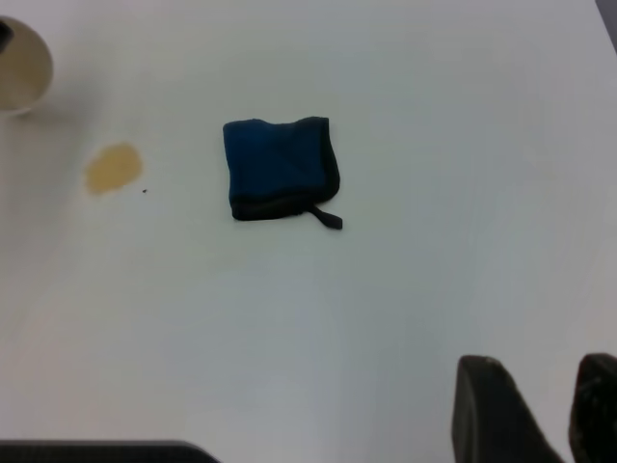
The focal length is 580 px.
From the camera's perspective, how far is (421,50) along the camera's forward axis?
26.72 inches

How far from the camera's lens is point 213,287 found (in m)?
0.521

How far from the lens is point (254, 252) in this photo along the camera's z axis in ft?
1.770

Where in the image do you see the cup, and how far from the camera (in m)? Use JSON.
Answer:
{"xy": [18, 68], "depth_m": 0.563}

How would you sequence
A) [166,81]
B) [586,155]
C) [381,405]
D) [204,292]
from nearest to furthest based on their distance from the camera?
[381,405] → [204,292] → [586,155] → [166,81]

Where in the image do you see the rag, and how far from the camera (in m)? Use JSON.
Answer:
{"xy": [281, 170], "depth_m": 0.573}

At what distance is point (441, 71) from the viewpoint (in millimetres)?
657

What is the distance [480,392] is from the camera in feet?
0.342

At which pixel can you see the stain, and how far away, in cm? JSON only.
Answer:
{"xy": [114, 168], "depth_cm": 60.6}

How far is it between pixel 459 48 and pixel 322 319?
1.231 feet

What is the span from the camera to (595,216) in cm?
53.9

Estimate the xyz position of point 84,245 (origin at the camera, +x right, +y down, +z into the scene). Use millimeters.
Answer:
(-206, 8, 554)

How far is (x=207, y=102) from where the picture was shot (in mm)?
651

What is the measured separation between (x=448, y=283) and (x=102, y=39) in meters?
0.510

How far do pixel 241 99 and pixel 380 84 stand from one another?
0.155 metres

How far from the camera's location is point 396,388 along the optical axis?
1.512ft

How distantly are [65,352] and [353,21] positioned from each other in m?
0.493

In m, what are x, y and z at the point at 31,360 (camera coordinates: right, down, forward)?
(-0.227, 0.103, 0.494)

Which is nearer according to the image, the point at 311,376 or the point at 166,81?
the point at 311,376

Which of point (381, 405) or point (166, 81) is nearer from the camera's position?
point (381, 405)
